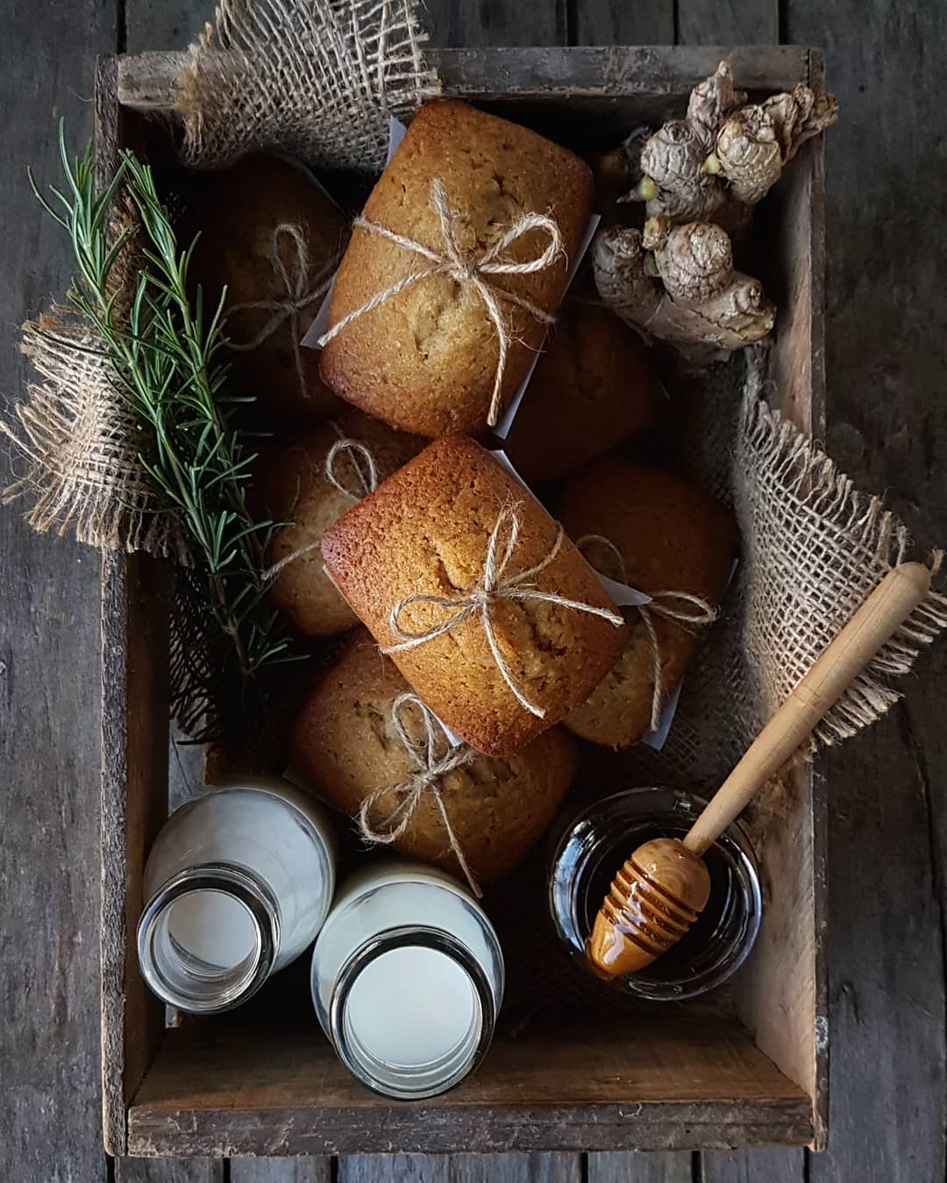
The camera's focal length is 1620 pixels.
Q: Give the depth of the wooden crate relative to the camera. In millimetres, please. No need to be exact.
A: 531 millimeters
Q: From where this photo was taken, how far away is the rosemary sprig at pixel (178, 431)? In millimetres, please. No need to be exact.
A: 529 millimeters
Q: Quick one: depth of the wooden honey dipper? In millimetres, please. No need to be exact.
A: 511 millimeters
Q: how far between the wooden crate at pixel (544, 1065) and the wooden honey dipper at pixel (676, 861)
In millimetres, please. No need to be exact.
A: 83 millimeters
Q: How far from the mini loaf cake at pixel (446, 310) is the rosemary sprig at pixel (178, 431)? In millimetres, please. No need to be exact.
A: 97 millimeters
